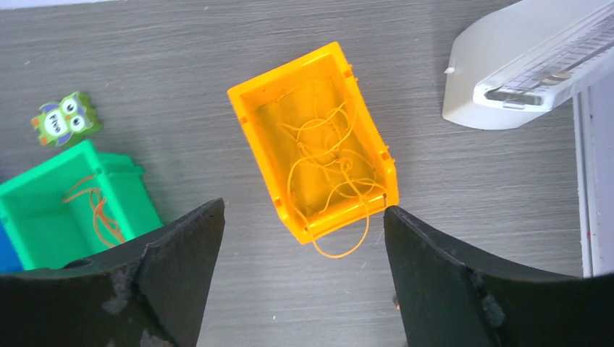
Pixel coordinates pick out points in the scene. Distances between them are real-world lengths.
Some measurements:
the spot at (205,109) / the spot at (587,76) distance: 15.0 in.
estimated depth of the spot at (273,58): 15.2 in.
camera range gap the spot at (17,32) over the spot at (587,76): 5.8 in.
